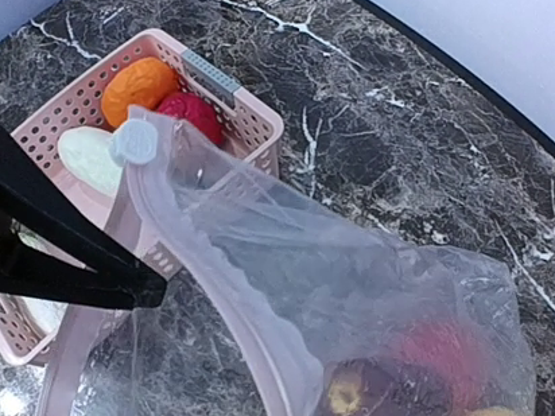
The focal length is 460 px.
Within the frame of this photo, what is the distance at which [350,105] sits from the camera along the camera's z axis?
1.570ft

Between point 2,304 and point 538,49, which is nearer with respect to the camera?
point 2,304

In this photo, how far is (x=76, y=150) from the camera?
0.419 meters

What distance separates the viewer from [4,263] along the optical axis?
0.140 metres

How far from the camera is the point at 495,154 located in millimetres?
437

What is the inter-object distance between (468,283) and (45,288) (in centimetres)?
32.4

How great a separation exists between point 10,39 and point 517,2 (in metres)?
0.697

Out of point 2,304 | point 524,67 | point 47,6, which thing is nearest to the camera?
point 2,304

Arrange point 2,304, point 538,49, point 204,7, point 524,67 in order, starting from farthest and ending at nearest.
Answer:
point 204,7 > point 524,67 > point 538,49 > point 2,304

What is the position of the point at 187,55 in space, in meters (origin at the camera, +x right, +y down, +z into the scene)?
(-0.085, -0.145, 0.419)

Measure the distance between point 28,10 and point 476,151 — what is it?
694mm

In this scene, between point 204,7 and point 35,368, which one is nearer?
point 35,368

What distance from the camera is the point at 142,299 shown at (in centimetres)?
14.1

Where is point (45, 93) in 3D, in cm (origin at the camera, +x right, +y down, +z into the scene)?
(-30.2, -15.2, 54.0)

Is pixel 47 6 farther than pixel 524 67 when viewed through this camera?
Yes

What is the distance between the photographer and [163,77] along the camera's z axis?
43.1 centimetres

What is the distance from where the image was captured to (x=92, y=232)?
0.127 metres

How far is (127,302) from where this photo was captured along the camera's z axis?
14.2 centimetres

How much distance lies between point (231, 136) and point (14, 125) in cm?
30.0

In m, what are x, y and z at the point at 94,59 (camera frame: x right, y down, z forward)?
(-0.239, -0.197, 0.556)

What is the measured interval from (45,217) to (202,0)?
21.66 inches

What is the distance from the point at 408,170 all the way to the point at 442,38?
20.2cm

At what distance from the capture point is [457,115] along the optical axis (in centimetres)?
46.2
